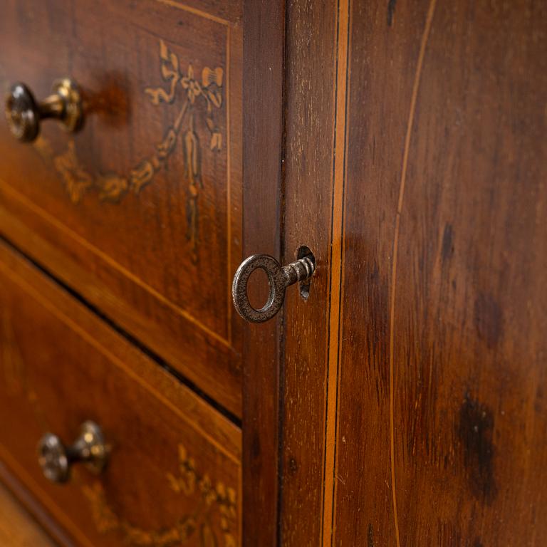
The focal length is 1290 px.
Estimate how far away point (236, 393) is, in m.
0.608
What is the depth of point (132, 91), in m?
0.612
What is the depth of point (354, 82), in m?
0.485
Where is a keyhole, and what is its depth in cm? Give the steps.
Location: (308, 282)
Opposite edges: (305, 245), (305, 299)
Size in the image = 299 − 245 = 54 px
Actual size ≈ 2.2 cm
Distance = focal length × actual size / size in the image = 1290 × 2.2 / 54 = 52.6 cm
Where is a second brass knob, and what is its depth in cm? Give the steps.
Location: (43, 110)
Opposite edges: (6, 117), (81, 101)
Size in the image = √((81 − 6)² + (117 − 101)²) = 77 px
Actual size ≈ 3.9 cm
Distance = focal length × actual size / size in the image = 1290 × 3.9 / 77 = 65.3 cm
